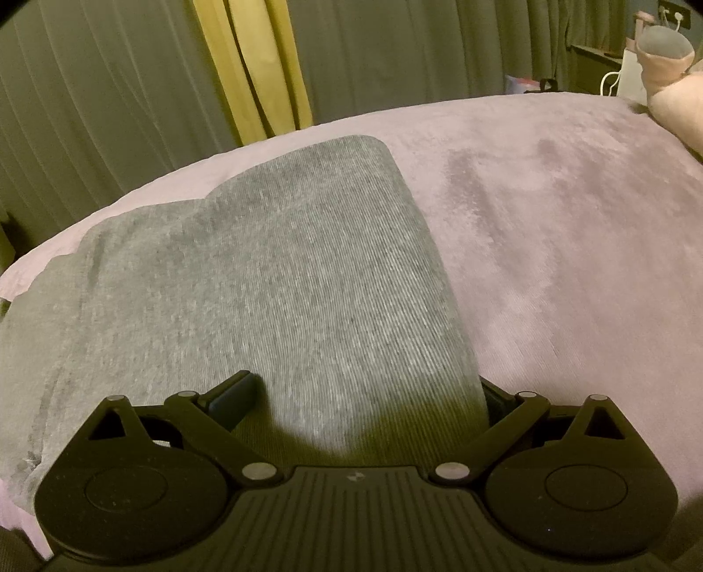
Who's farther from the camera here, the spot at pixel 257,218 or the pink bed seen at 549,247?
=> spot at pixel 257,218
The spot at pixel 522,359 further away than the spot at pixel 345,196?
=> no
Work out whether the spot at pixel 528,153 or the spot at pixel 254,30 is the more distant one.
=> spot at pixel 254,30
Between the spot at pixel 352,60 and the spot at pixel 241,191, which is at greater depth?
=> spot at pixel 352,60
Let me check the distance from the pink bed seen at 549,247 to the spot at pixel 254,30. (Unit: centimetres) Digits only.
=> 98.7
